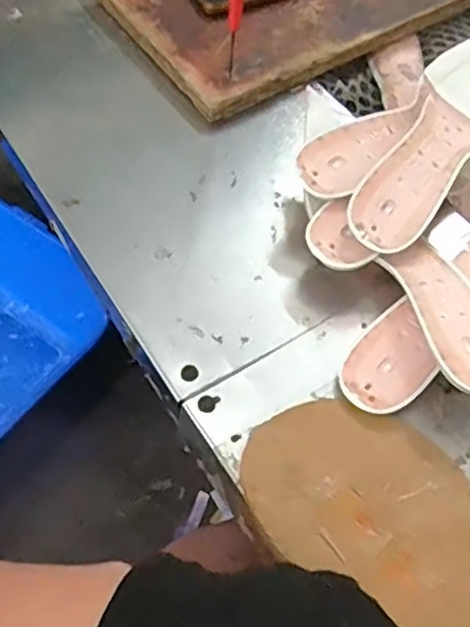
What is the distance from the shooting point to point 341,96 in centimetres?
53.2

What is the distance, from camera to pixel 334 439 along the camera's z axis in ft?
1.202

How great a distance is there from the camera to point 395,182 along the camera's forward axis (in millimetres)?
399

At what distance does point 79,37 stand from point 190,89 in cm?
12.5

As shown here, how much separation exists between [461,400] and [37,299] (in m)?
1.004

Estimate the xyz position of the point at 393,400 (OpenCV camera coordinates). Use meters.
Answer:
(0.089, 0.049, 0.368)

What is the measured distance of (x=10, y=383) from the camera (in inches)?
45.93

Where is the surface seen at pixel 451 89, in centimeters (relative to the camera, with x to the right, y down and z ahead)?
(15.3, -15.7, 45.3)

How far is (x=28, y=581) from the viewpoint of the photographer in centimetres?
24.0

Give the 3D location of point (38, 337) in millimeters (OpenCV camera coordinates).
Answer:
(-364, 45, 1205)

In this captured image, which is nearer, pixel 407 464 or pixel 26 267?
pixel 407 464

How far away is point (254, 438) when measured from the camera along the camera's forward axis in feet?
1.199

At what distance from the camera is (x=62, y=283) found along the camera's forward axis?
123.0 centimetres

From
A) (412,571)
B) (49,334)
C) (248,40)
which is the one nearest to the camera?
(412,571)

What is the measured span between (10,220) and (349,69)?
0.856m

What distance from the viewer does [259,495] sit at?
34.7 centimetres

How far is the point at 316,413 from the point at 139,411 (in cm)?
75.8

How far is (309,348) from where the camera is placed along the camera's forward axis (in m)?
0.397

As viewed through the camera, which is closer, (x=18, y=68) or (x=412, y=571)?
(x=412, y=571)

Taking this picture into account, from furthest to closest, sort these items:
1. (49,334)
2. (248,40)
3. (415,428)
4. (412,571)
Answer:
(49,334) > (248,40) > (415,428) > (412,571)

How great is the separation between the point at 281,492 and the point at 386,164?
207 millimetres

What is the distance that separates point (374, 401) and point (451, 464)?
5.2 cm

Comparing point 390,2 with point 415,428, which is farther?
point 390,2
